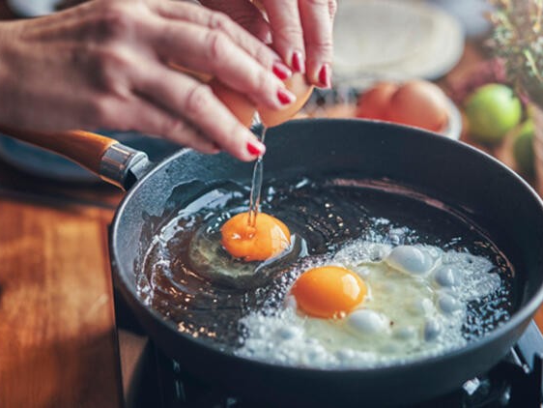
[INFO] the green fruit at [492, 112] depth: 88.6cm
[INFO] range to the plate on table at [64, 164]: 85.1cm
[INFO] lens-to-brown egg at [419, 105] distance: 86.8cm
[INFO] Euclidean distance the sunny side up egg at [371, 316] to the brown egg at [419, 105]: 29.6cm
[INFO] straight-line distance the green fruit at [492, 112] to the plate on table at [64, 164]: 34.7cm
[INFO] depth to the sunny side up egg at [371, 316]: 61.4cm
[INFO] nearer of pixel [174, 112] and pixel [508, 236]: pixel [174, 112]
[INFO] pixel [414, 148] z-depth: 70.3cm
